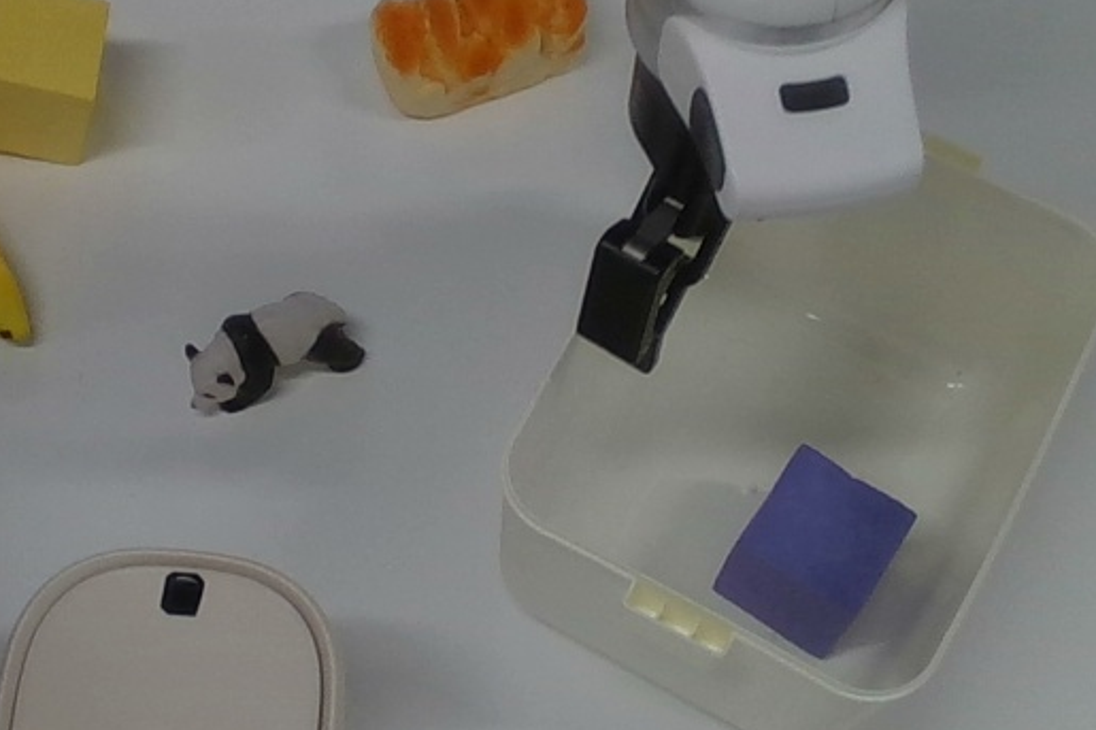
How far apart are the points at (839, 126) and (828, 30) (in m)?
0.030
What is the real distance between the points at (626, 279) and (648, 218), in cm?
2.4
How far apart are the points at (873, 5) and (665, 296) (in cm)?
16.8
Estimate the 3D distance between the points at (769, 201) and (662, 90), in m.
0.078
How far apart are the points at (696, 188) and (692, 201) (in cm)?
0.8
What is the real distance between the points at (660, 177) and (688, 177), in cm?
1.3
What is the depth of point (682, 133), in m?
0.667
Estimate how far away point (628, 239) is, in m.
0.695
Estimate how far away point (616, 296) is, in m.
0.711
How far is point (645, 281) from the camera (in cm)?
69.4
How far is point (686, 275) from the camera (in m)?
0.730
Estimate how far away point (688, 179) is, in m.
0.685
